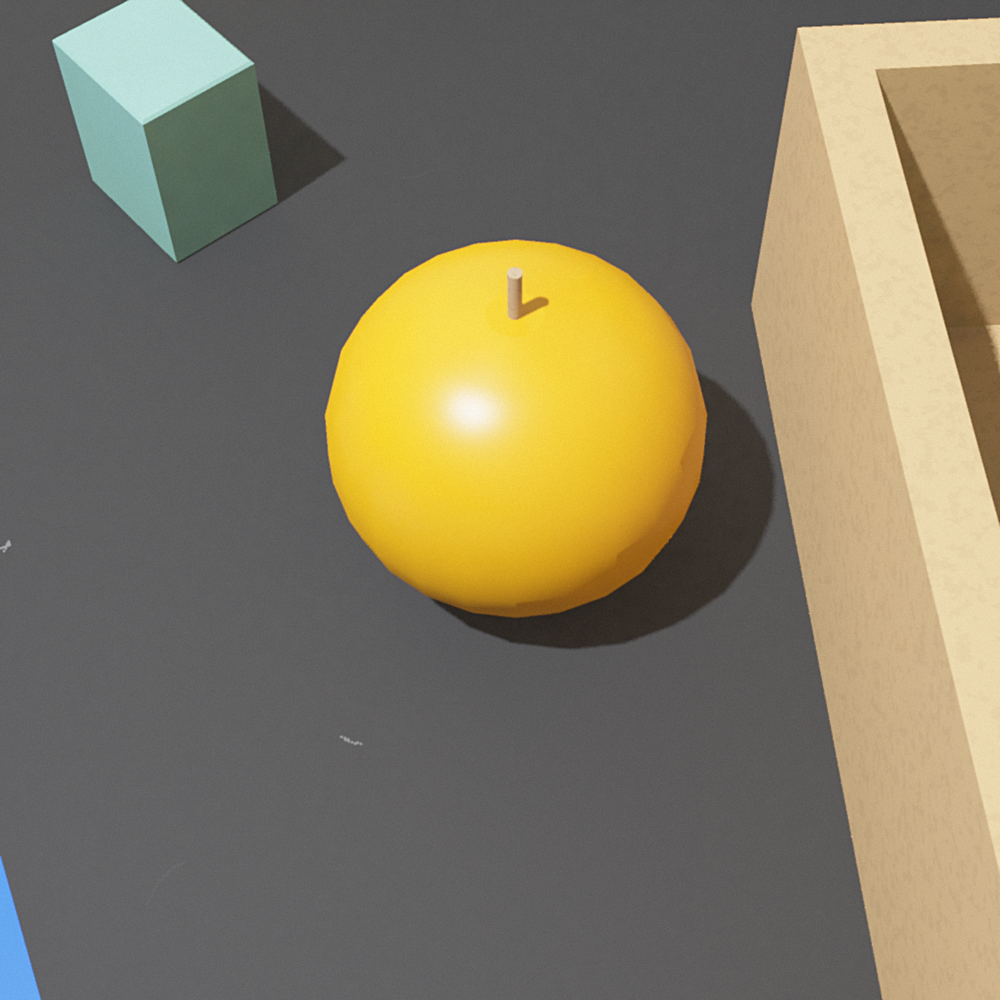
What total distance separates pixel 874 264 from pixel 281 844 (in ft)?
0.463

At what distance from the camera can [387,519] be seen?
286mm

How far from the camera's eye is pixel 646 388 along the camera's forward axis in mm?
281

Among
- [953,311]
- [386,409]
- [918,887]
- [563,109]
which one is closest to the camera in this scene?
[918,887]

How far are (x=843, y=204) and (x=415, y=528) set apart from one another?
0.292 ft

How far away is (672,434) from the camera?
0.934 feet

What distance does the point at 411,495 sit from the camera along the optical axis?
0.280 metres

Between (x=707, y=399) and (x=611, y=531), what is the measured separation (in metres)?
0.077

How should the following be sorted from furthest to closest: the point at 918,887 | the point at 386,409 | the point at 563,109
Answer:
1. the point at 563,109
2. the point at 386,409
3. the point at 918,887

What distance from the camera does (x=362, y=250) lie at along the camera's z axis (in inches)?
14.75

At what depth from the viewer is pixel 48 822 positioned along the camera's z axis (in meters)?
0.298

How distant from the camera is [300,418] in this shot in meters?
0.348

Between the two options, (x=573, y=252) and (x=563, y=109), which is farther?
(x=563, y=109)

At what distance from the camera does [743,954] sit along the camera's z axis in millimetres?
283

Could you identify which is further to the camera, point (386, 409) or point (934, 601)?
point (386, 409)

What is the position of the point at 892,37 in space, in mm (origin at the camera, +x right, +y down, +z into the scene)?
(70, -83, 301)

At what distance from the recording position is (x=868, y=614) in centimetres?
27.3

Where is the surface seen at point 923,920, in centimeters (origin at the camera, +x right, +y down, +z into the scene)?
(6.3, 6.2, 24.9)

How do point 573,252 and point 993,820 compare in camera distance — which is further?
point 573,252

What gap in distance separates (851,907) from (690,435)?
85 millimetres

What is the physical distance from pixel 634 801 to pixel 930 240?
0.126m

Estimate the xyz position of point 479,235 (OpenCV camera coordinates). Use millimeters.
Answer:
(-5, -59, 377)

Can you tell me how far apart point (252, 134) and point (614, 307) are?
4.55 inches
